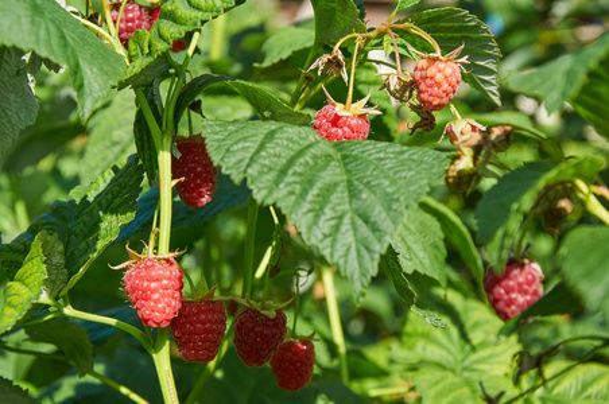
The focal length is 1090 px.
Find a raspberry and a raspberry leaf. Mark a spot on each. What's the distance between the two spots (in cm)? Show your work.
Raspberry: pixel (194, 171), depth ≈ 37.6 cm
Raspberry leaf: pixel (328, 186), depth ≈ 31.4 cm
Gap in the image plane ≈ 4.5 cm
Depth gap = 37.6 − 31.4 = 6.2 cm
Straight-line distance = √(gap in the image plane² + depth gap²) = √(4.5² + 6.2²) = 7.7 cm
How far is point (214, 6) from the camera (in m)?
0.341
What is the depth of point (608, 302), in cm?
29.2
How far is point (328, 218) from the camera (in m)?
0.307
